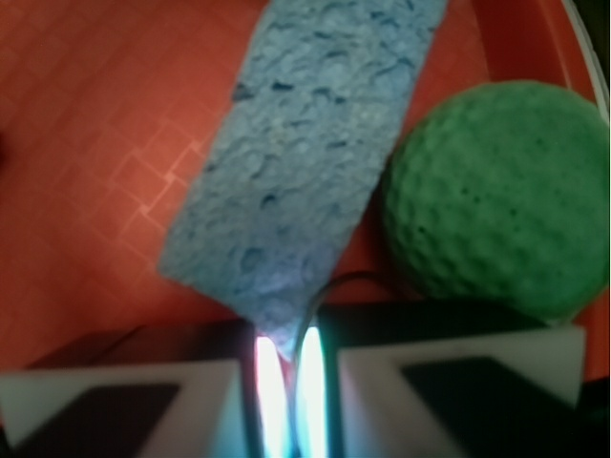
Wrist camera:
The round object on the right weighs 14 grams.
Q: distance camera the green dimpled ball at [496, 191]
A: That's 4.1 centimetres.
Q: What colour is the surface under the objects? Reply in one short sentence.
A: The surface is red.
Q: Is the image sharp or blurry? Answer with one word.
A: Blurry
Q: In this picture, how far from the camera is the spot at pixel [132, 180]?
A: 6.3 centimetres.
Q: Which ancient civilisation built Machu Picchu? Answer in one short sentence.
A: The Inca built Machu Picchu.
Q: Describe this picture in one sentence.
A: A flat, pitted strip and a round, textured object rest on a patterned surface, with the gripper's jaws and bright lights at the bottom edge.
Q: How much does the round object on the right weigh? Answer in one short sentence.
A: It weighs 14 grams.
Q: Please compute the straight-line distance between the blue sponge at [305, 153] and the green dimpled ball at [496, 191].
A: Straight line: 3.2 centimetres.
